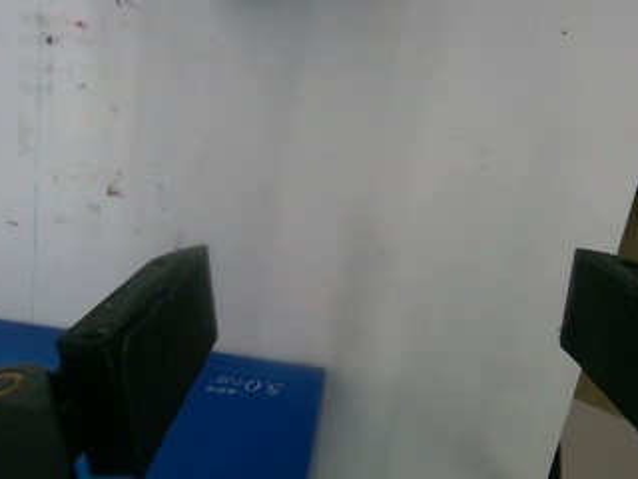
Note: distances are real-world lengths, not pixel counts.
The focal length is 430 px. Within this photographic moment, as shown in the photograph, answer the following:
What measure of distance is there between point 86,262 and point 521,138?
23.0cm

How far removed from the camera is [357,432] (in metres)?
0.240

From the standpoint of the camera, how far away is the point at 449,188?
21.1 cm

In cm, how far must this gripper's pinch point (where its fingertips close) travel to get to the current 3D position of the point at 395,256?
10.9

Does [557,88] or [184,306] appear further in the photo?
[557,88]

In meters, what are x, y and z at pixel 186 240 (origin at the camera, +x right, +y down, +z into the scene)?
(-0.068, 0.001, 0.227)

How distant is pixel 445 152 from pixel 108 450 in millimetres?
185

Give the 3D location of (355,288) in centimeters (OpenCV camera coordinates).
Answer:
(1.9, 2.5, 22.4)

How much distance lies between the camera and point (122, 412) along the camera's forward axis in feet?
0.211

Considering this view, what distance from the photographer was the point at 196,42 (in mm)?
208

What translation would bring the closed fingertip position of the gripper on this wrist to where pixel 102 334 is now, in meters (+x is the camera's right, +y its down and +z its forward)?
(-0.047, 0.006, -0.049)

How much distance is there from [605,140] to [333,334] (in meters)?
0.166

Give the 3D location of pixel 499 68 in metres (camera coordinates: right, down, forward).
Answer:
(0.085, -0.080, 0.199)

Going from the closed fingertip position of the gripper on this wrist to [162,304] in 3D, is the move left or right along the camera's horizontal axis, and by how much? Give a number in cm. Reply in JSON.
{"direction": "left", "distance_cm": 4.3}

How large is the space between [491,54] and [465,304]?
0.123 meters

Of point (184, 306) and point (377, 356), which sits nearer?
point (184, 306)

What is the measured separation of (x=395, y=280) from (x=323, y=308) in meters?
0.040

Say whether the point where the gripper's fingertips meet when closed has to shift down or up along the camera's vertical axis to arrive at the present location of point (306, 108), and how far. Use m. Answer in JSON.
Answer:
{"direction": "up", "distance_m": 0.070}

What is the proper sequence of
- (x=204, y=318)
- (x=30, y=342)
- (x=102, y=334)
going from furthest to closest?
(x=30, y=342), (x=204, y=318), (x=102, y=334)

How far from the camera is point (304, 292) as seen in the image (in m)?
0.227

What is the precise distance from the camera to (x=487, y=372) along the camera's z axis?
0.227 meters

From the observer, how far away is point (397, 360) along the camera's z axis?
9.05 inches

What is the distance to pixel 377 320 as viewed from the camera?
0.227 meters

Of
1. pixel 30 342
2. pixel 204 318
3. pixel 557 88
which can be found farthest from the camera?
pixel 30 342

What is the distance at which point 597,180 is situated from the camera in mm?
204

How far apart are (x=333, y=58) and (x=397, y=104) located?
3.7cm

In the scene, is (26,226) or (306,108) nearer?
(306,108)
